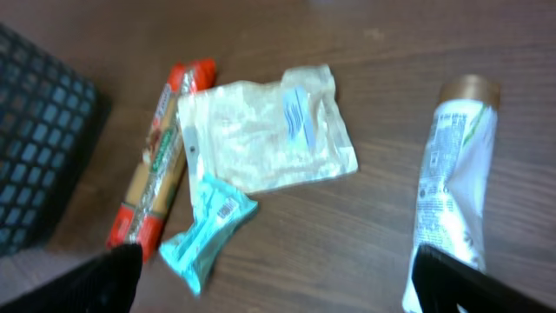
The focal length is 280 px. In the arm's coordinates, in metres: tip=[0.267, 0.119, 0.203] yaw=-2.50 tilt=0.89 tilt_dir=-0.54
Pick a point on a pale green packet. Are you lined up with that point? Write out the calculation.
Pale green packet: at (224, 207)
Spot straight below the gripper: (369, 264)
Gap right in the picture ≈ -0.156 m
Gap up in the picture ≈ 0.063 m
Picture right, in the arm's axes = (cos(yaw), sin(yaw)) = (cos(-2.50), sin(-2.50)) = (-0.801, -0.598)
Picture up, in the arm's axes = (-sin(yaw), cos(yaw)) = (0.598, -0.801)
Move = gap right * picture right + gap up * picture up = -0.156 * (-0.801, -0.598) + 0.063 * (0.598, -0.801) = (0.163, 0.043) m
New position = tip + move = (0.267, 0.119) + (0.163, 0.043) = (0.430, 0.162) m
Distance to move = sqrt(0.163^2 + 0.043^2) = 0.169 m
Lined up (within 0.02 m)? 0.169 >= 0.02, so no
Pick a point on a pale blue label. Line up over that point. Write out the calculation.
Pale blue label: at (296, 101)
Spot straight below the gripper: (369, 264)
Gap right in the picture ≈ -0.057 m
Gap up in the picture ≈ 0.179 m
Picture right, in the arm's axes = (cos(yaw), sin(yaw)) = (cos(-2.50), sin(-2.50)) = (-0.801, -0.598)
Picture up, in the arm's axes = (-sin(yaw), cos(yaw)) = (0.598, -0.801)
Move = gap right * picture right + gap up * picture up = -0.057 * (-0.801, -0.598) + 0.179 * (0.598, -0.801) = (0.153, -0.109) m
New position = tip + move = (0.267, 0.119) + (0.153, -0.109) = (0.420, 0.010) m
Distance to move = sqrt(0.153^2 + (-0.109)^2) = 0.188 m
Lined up before moving (within 0.02 m)? 0.188 >= 0.02, so no
